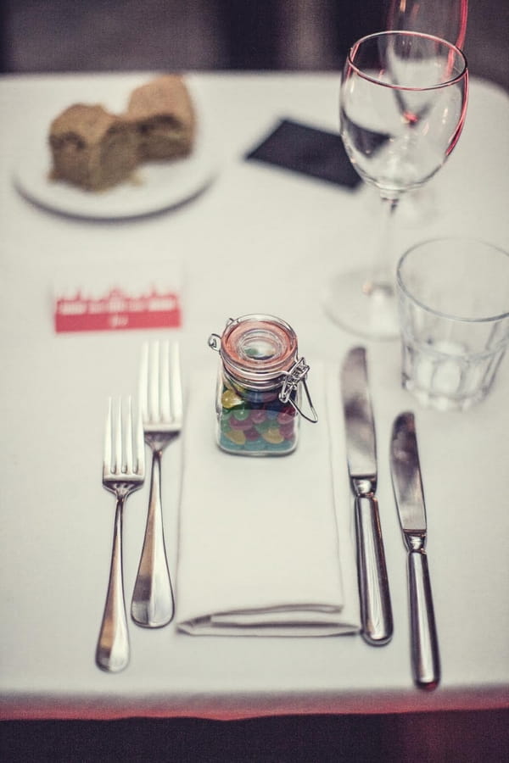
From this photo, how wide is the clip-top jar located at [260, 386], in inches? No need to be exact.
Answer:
About 2 in.
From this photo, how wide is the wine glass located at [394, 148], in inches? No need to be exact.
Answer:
About 3 in.
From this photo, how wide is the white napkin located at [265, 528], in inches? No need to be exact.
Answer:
About 4 in.
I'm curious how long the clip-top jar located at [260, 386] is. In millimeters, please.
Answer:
That's around 78 mm.
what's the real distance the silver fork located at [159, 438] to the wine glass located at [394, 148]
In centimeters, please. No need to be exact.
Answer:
25 cm or so.
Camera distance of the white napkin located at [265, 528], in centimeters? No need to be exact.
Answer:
That's 58 cm.
